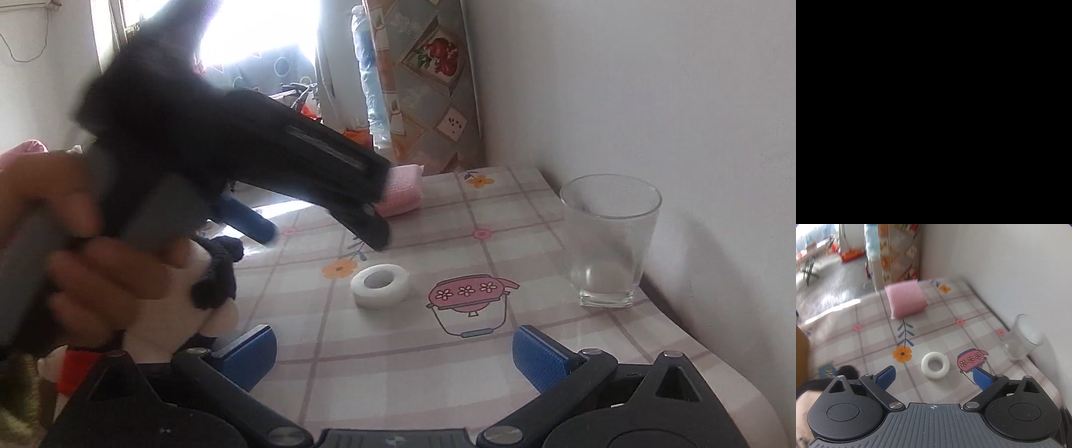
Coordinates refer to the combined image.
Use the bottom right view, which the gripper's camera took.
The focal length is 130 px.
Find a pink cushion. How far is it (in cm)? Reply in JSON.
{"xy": [907, 302], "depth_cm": 26.3}
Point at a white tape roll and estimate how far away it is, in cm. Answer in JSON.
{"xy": [935, 368], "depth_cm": 22.3}
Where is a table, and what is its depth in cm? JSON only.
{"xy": [947, 330], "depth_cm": 27.2}
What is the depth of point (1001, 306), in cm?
30.7
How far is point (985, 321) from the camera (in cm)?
30.1
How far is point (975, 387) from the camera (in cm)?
20.8
